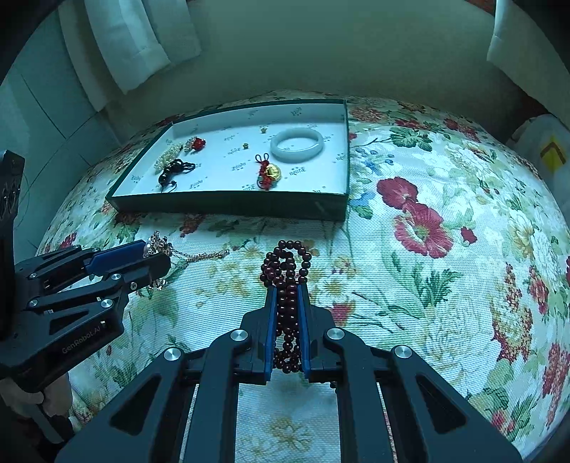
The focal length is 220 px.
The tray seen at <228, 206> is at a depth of 0.205 m.
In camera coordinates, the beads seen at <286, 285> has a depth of 0.120 m.
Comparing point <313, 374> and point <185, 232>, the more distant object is point <185, 232>.
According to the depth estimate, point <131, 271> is 0.118 m from the camera.
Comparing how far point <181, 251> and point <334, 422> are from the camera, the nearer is point <334, 422>.
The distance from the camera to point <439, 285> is 0.144 m.
